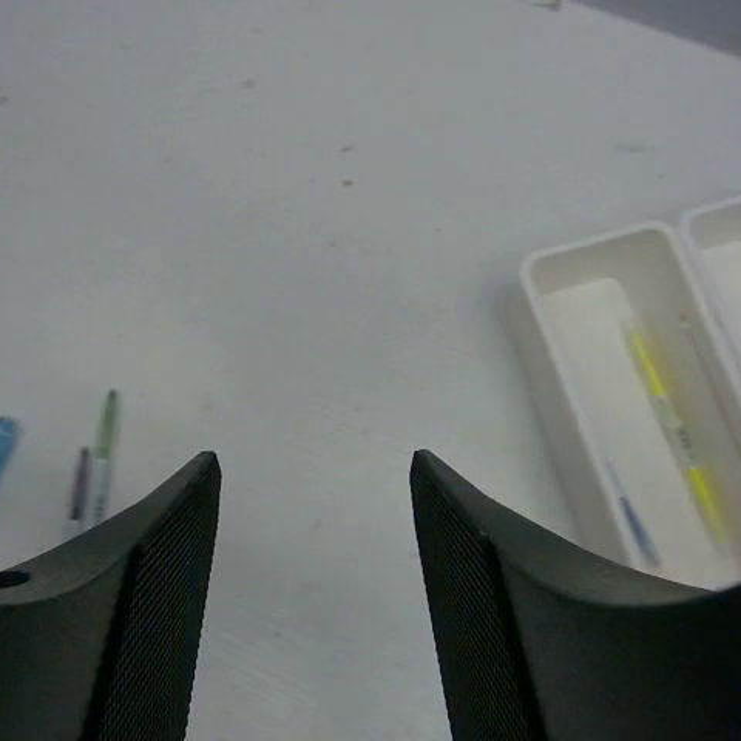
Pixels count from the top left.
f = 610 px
Q1. Please say whether the yellow pen lies to the right of the robot's hand.
A1. Yes.

Q2. Along the direction of approach, how far does the yellow pen lie ahead of the tips?
A2. 14.3 cm.

